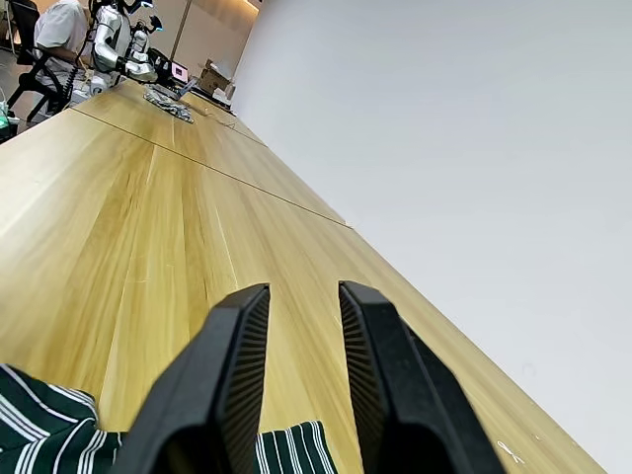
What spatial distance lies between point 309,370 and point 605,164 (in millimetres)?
682

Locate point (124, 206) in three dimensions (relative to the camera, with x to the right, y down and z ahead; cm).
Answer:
(-28.2, -7.4, 44.7)

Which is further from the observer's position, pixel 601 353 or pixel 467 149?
pixel 467 149

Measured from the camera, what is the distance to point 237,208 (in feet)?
2.27

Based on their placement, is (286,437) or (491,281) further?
(491,281)

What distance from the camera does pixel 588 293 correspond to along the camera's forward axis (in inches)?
22.03

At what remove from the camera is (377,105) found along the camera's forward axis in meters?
1.03

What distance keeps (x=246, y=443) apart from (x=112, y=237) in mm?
395

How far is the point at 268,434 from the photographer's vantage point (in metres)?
0.26

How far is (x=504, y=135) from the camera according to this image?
2.344ft

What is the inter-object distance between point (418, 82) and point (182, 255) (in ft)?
2.88

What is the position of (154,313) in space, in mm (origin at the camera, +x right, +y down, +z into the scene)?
(-164, 59, 309)

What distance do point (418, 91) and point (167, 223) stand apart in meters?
0.83

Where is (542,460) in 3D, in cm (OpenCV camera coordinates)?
(34.4, 30.8, 44.6)

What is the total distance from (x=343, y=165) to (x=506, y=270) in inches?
26.52

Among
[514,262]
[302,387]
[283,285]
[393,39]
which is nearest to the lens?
[302,387]

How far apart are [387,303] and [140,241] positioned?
1.335 feet

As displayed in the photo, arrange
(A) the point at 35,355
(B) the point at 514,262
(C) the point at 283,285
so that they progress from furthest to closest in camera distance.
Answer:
(B) the point at 514,262, (C) the point at 283,285, (A) the point at 35,355

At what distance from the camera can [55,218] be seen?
35.3 centimetres

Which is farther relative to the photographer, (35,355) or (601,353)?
(601,353)

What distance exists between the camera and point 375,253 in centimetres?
94.5

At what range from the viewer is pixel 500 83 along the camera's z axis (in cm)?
73.8

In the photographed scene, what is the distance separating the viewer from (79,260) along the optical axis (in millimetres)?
318
